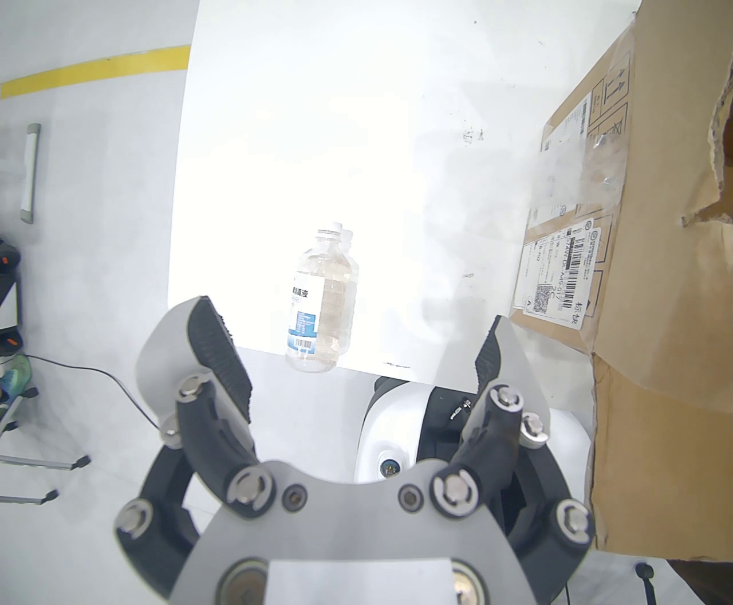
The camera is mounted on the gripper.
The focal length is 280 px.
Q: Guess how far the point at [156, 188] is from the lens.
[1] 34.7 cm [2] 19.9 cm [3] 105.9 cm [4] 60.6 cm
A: [3] 105.9 cm
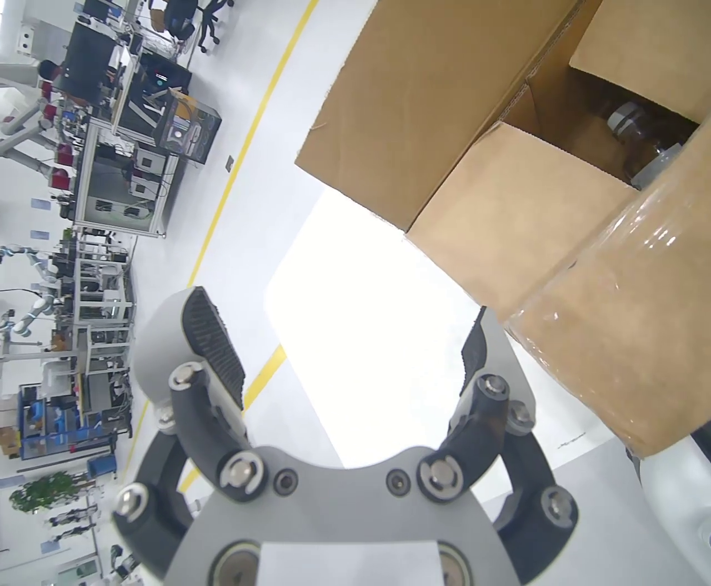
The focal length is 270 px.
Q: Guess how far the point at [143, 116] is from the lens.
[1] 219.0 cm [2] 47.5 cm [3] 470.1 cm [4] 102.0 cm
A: [1] 219.0 cm
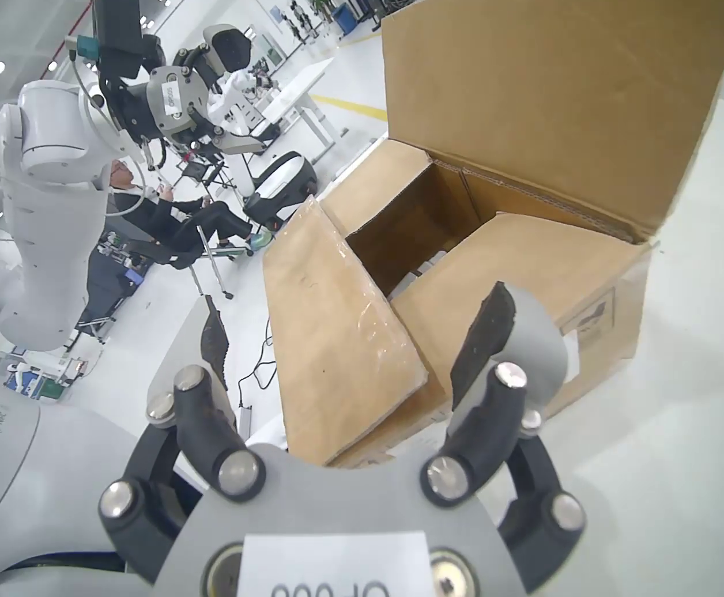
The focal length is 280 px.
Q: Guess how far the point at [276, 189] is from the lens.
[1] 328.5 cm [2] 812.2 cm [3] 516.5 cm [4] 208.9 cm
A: [4] 208.9 cm
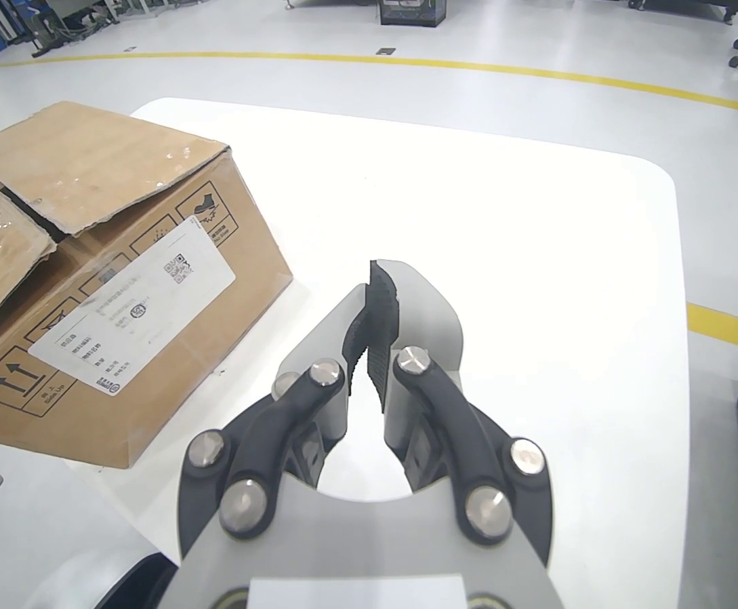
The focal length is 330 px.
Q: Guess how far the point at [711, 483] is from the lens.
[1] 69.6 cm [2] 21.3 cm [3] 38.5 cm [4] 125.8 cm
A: [1] 69.6 cm
